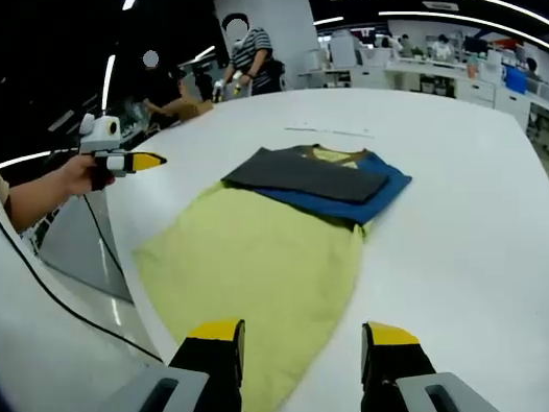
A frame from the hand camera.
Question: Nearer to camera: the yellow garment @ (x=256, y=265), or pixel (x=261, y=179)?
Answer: The yellow garment @ (x=256, y=265)

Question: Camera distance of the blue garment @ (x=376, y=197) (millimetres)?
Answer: About 283 mm

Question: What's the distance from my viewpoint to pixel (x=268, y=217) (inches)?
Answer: About 12.2 in

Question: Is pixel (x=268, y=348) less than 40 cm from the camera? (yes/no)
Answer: Yes

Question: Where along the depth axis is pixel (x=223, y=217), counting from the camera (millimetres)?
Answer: About 348 mm

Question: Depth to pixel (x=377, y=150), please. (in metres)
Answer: About 0.400 m

